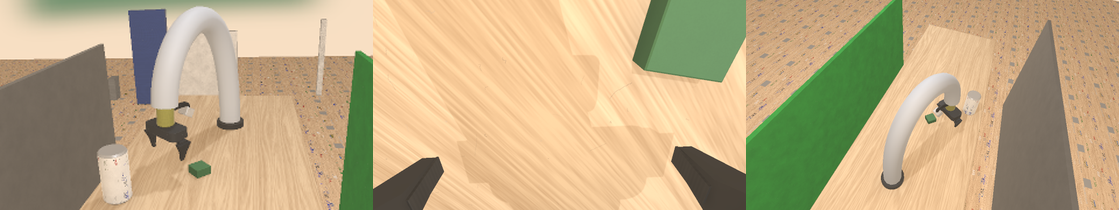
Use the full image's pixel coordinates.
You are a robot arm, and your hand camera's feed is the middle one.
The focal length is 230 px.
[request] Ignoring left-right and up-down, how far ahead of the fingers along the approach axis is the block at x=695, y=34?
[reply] Still 0.028 m.
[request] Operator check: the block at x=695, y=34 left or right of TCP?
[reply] Going by the photo, right.
